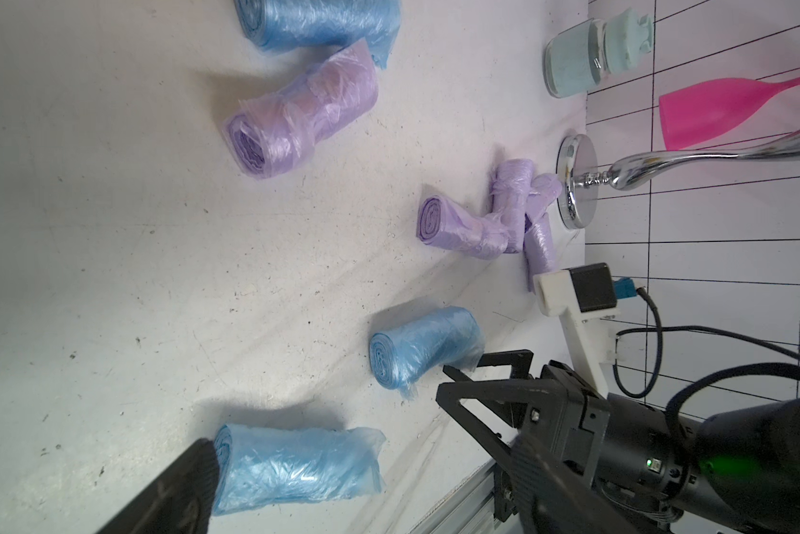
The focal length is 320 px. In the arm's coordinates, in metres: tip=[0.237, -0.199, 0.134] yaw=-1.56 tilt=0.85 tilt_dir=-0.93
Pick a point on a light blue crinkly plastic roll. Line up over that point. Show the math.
Light blue crinkly plastic roll: pixel (310, 465)
Going straight down, the gripper lands at: (214, 358)
Gap right in the image ≈ 0.041 m
Gap up in the image ≈ -0.059 m
Image right, in the arm's axes = (cos(yaw), sin(yaw)) = (cos(-1.56), sin(-1.56)) = (0.011, -1.000)
Image up, in the arm's axes = (-sin(yaw), cos(yaw)) = (1.000, 0.011)
Move = gap right × image right + gap up × image up = 0.041 × (0.011, -1.000) + (-0.059) × (1.000, 0.011) = (-0.059, -0.042) m
Target = tip + move = (0.237, -0.199) + (-0.059, -0.042) = (0.178, -0.241) m
Distance to move = √((-0.059)² + (-0.042)²) = 0.072 m
Lined up to begin with (within 0.02 m)? 0.072 ≥ 0.02, so no
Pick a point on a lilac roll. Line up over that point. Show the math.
Lilac roll: pixel (278, 126)
Going straight down, the gripper lands at: (214, 358)
Gap right in the image ≈ 0.018 m
Gap up in the image ≈ 0.116 m
Image right, in the arm's axes = (cos(yaw), sin(yaw)) = (cos(-1.56), sin(-1.56)) = (0.011, -1.000)
Image up, in the arm's axes = (-sin(yaw), cos(yaw)) = (1.000, 0.011)
Move = gap right × image right + gap up × image up = 0.018 × (0.011, -1.000) + 0.116 × (1.000, 0.011) = (0.116, -0.017) m
Target = tip + move = (0.237, -0.199) + (0.116, -0.017) = (0.353, -0.216) m
Distance to move = √(0.116² + (-0.017)²) = 0.117 m
Lined up to begin with (within 0.02 m)? 0.117 ≥ 0.02, so no
